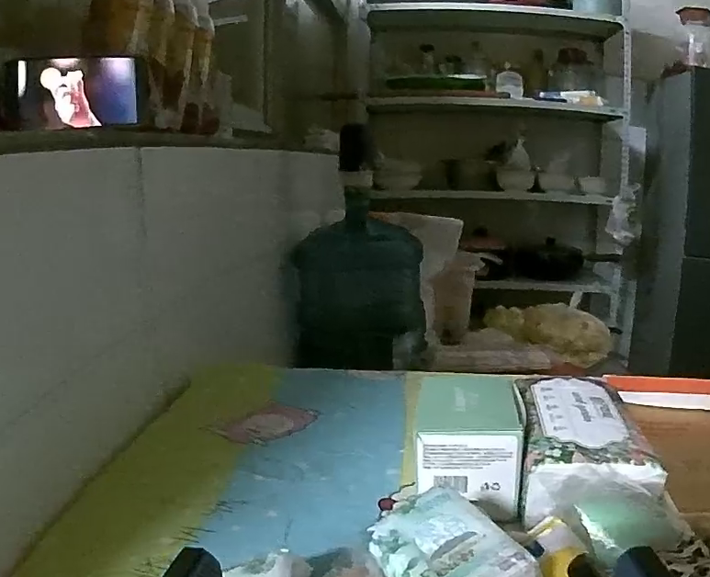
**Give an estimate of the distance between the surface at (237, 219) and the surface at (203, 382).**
~0.314 meters

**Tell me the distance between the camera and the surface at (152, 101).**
~0.538 meters

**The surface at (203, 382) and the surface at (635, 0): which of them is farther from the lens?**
the surface at (635, 0)

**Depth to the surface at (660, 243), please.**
~2.032 meters

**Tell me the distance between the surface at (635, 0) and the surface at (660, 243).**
~1.180 meters

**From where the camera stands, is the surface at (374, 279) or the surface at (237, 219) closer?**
the surface at (237, 219)

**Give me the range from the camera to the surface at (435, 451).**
~0.325 meters

